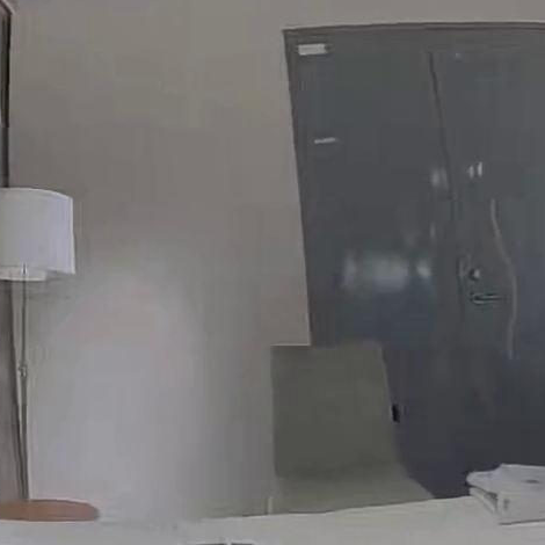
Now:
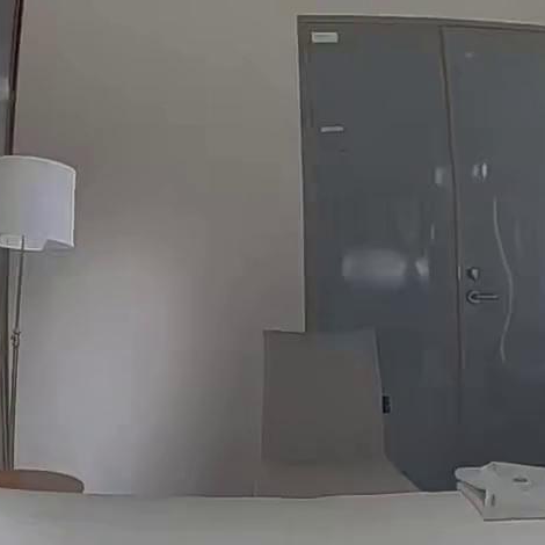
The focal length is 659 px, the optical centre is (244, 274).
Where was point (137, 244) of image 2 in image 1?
[138, 267]
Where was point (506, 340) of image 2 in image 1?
[512, 339]
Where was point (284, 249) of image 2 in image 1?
[285, 263]
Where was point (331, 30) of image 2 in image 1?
[318, 42]
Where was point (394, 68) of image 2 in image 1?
[383, 76]
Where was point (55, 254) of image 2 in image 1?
[57, 283]
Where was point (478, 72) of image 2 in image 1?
[467, 73]
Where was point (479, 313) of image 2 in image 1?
[484, 314]
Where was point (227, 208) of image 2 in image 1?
[226, 226]
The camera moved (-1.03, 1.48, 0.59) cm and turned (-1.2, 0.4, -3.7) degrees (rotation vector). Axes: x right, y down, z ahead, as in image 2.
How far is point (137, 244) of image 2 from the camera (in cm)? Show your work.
In image 1: (138, 267)
Lens distortion: small
Corrected for the turn = (138, 267) rotated by (1.2, -0.4, 3.7) degrees = (134, 246)
Disparity in x = 134 - 137 = -3 px, too small to triangulate
Estimated depth ≈ 293.6 cm
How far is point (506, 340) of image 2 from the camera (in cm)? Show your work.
In image 1: (512, 339)
Lens distortion: too large to triangulate
Estimated depth ≈ 290.4 cm
